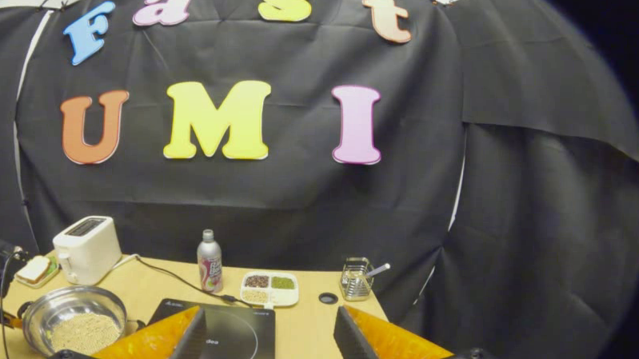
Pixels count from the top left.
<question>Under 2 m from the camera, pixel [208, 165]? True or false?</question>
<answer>true</answer>
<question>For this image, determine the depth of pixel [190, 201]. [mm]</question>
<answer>It's 772 mm away.</answer>
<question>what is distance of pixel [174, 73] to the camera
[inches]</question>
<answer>Roughly 28.6 in.</answer>
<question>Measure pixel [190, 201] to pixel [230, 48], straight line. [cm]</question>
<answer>Close to 63.3 cm.</answer>
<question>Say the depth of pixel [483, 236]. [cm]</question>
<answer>Approximately 72.6 cm.</answer>
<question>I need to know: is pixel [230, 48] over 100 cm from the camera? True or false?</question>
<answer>false</answer>
